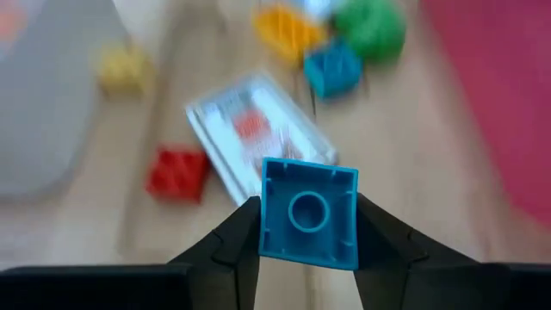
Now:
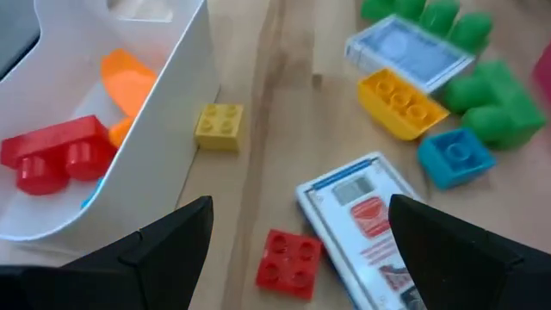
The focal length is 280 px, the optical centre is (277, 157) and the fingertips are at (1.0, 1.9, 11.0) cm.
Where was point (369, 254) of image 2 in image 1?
[242, 151]
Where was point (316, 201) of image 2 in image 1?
[201, 116]
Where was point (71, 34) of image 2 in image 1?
out of view
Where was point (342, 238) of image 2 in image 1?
[219, 141]
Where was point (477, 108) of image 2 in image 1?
[353, 26]
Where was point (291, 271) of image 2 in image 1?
[177, 178]
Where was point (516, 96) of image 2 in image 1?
[382, 7]
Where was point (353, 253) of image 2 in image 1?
[229, 153]
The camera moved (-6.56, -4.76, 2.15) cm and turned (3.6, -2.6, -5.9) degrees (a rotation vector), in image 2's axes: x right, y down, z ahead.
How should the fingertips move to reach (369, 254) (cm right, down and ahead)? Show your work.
In image 1: (242, 151)
Lens distortion: small
Without the rotation = (242, 151) rotated by (-3.6, 2.6, 5.9) degrees = (255, 166)
Shift in x = 255 - 369 = -114 px
Pixels from centre = 255 - 277 = -22 px
Depth = (focal length * move right - pixels from centre * move ahead) / shift = (280 * (-6.56) - (-22) * 2.15) / (-114) = (-1836.8 - (-47.3)) / (-114) = -1789.5 / (-114) = 15.7 cm
Right of the camera = (x - centre x) * depth / focal length = (369 - 277) * 15.7 / 280 = 5.2 cm
Down from the camera = (y - centre y) * depth / focal length = (254 - 157) * 15.7 / 280 = 5.4 cm
From the fingertips = (right, down, depth) - fingertips = (5.2, 5.4, 15.7) - (1.0, 1.9, 11.0) = (4.2, 3.5, 4.7) cm
Would closing now pinch that exact spot? no
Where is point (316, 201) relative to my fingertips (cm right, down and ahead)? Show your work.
In image 1: (201, 116)
Lens distortion: small
Without the rotation = (201, 116) rotated by (-3.6, 2.6, 5.9) degrees = (219, 127)
Shift in x = 219 - 316 = -97 px
Pixels from centre = 219 - 277 = -58 px
Depth = (focal length * move right - pixels from centre * move ahead) / shift = (280 * (-6.56) - (-58) * 2.15) / (-97) = (-1836.8 - (-124.7)) / (-97) = -1712.1 / (-97) = 17.7 cm
Right of the camera = (x - centre x) * depth / focal length = (316 - 277) * 17.7 / 280 = 2.5 cm
Down from the camera = (y - centre y) * depth / focal length = (201 - 157) * 17.7 / 280 = 2.8 cm
From the fingertips = (right, down, depth) - fingertips = (2.5, 2.8, 17.7) - (1.0, 1.9, 11.0) = (1.5, 0.9, 6.7) cm
Would closing now pinch that exact spot? no
